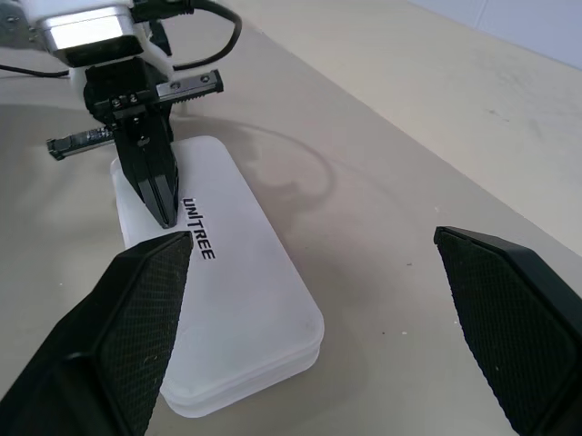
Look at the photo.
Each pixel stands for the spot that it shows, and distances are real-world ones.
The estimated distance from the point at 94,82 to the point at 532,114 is 18.0 inches.
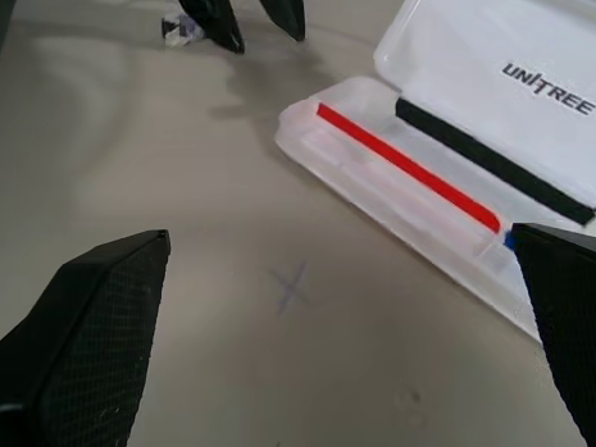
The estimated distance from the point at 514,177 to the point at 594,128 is 1.8 inches.
